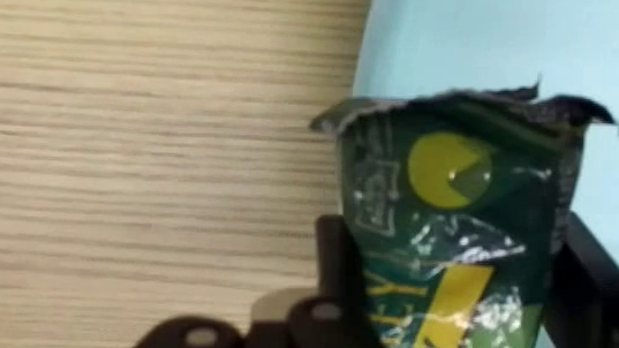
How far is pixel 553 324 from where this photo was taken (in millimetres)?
160

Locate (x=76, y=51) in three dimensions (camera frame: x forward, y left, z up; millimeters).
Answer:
(229, 63, 33)

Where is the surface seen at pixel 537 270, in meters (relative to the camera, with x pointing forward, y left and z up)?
(0.143, -0.038, -0.016)

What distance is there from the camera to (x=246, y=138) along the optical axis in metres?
0.24

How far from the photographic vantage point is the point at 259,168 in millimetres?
248

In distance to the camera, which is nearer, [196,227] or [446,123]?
[446,123]

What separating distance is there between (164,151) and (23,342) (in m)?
0.08

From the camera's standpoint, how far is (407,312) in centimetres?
14.3

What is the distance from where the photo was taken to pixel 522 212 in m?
0.14

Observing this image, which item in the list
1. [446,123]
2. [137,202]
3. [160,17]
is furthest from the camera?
[137,202]

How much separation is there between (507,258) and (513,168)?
1.5cm

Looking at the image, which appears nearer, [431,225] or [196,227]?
[431,225]

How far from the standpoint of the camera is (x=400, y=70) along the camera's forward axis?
0.24m

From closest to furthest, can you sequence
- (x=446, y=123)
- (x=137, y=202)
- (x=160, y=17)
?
(x=446, y=123), (x=160, y=17), (x=137, y=202)

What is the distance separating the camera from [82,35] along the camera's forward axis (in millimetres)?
227

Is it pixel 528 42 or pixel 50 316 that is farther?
pixel 50 316

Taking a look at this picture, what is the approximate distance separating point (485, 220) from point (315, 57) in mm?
109

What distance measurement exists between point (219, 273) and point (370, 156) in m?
0.13

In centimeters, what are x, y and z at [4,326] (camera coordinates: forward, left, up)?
(26.3, 9.6, -4.8)

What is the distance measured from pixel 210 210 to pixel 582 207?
114 mm

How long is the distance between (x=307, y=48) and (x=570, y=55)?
74 mm

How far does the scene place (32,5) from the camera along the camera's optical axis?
0.730 feet

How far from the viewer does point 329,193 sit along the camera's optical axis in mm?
253
